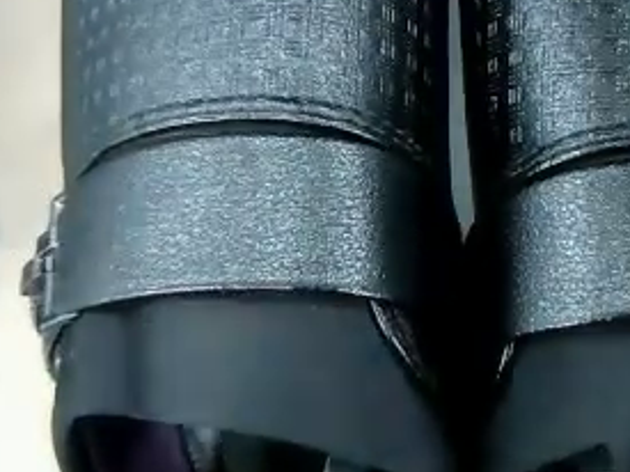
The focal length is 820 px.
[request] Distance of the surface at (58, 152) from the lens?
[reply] The camera is separated from the surface at (58, 152) by 416 millimeters.
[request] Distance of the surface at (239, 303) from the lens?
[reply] The camera is separated from the surface at (239, 303) by 109 millimeters.
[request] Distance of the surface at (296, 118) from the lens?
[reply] The camera is separated from the surface at (296, 118) by 115 millimeters.
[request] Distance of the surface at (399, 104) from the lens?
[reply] The camera is separated from the surface at (399, 104) by 121 millimeters.
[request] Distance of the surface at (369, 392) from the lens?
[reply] The camera is separated from the surface at (369, 392) by 108 millimeters.
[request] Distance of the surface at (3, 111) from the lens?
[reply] The camera is separated from the surface at (3, 111) by 420 millimeters.
